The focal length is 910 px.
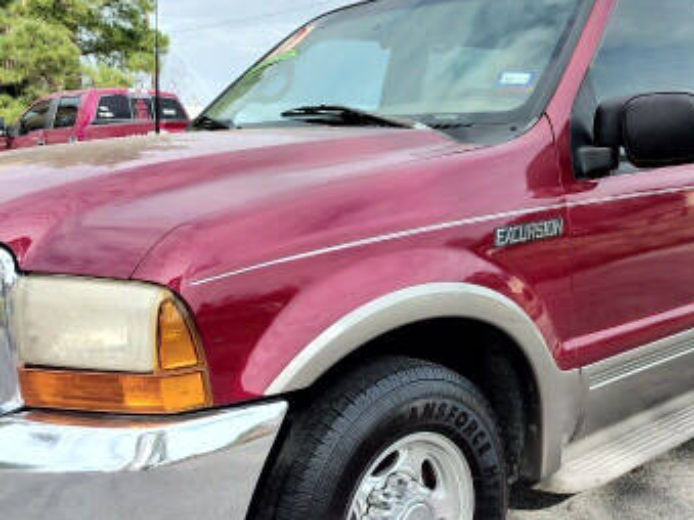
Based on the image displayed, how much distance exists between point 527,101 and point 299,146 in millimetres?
687

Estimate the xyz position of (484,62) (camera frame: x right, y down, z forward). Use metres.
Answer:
(0.43, -0.61, 2.86)

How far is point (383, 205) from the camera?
216 cm

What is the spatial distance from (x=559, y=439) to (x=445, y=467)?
0.44m

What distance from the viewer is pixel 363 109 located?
299 cm

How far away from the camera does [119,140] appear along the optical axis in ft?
9.58

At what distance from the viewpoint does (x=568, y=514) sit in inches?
125

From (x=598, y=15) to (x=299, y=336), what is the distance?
5.06 feet

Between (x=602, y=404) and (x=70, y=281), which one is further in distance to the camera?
(x=602, y=404)

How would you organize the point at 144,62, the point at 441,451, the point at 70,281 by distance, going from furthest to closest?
the point at 144,62
the point at 441,451
the point at 70,281

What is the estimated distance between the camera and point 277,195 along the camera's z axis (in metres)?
2.05

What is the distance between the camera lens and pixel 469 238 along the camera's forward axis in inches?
90.7

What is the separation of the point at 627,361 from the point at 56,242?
177 cm

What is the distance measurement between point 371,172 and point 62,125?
12407 millimetres

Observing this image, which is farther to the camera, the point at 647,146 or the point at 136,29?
the point at 136,29

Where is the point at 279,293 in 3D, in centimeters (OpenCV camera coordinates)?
(-14, 7, 193)

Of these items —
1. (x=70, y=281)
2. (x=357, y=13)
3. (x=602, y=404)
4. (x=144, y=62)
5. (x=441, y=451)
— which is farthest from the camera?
(x=144, y=62)

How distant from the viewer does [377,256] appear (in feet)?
6.90

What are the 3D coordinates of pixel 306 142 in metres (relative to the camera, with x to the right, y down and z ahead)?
(-0.11, -0.31, 2.48)

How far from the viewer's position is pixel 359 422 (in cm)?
202

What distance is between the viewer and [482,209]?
2.34 metres

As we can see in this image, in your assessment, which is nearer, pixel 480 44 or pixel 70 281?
pixel 70 281

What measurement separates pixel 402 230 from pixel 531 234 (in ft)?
1.52
